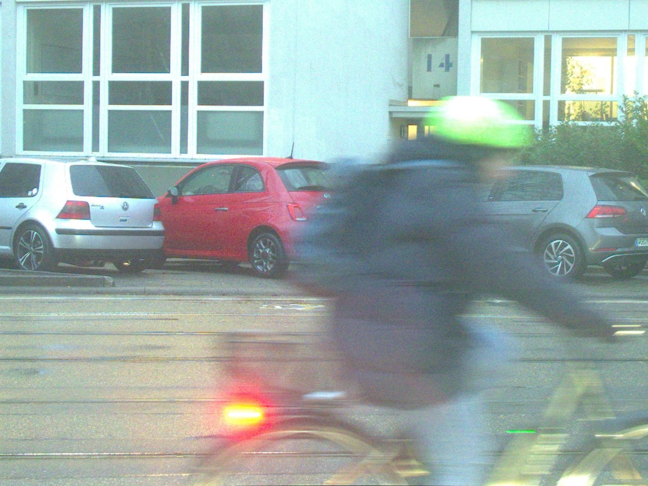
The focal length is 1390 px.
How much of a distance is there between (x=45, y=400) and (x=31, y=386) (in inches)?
16.7

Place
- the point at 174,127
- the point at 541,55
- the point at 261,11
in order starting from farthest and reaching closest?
the point at 541,55, the point at 261,11, the point at 174,127

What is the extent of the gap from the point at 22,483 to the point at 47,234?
34.0ft

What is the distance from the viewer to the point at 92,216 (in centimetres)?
1615

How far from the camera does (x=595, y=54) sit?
35121 millimetres

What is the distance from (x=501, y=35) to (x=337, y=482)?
89.4 feet

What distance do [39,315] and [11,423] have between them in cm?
520

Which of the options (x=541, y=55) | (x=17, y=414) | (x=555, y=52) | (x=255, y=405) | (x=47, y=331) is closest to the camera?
(x=255, y=405)

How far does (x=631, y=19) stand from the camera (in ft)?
96.6

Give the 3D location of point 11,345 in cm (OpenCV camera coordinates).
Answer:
(-233, 76, 1038)

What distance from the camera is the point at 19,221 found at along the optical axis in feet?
54.8

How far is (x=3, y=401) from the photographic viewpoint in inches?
321

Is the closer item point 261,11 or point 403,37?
point 261,11

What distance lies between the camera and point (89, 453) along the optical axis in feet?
22.4

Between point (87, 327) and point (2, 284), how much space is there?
377 cm

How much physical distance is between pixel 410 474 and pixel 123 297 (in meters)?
10.8

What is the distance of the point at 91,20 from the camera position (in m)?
28.7

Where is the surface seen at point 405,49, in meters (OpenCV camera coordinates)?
(1.82, -4.29, 30.96)

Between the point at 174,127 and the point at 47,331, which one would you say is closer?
the point at 47,331

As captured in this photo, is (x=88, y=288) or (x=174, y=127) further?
(x=174, y=127)

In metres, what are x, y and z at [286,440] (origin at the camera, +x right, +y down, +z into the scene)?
(-0.11, 0.55, 3.92)

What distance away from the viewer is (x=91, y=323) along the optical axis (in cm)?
1225

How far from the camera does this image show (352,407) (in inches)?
156
